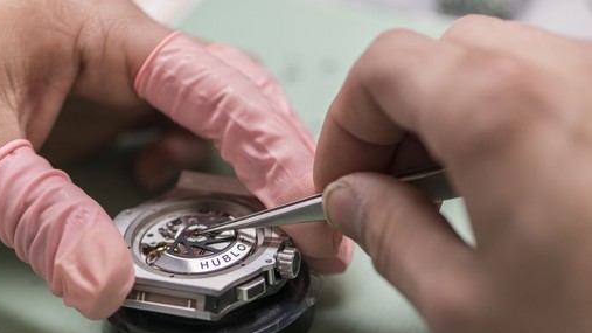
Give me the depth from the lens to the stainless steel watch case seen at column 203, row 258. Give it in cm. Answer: 32.5 cm
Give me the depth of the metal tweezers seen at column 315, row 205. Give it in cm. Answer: 30.7 cm
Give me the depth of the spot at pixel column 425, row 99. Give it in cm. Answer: 26.3 cm
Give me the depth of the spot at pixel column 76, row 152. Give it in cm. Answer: 39.8 cm
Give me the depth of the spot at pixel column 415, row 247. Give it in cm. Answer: 27.0 cm
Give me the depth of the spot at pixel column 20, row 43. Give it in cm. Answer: 35.6 cm
